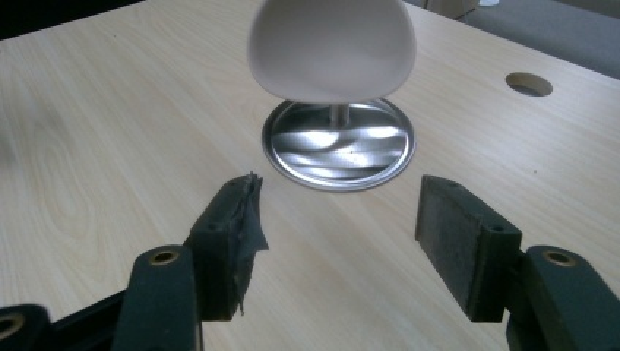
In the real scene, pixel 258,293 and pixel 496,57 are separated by 15.9 inches, point to point.
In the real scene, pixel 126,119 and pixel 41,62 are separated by 7.7 inches, point to point.
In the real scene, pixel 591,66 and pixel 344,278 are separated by 78.3 inches, point to point.
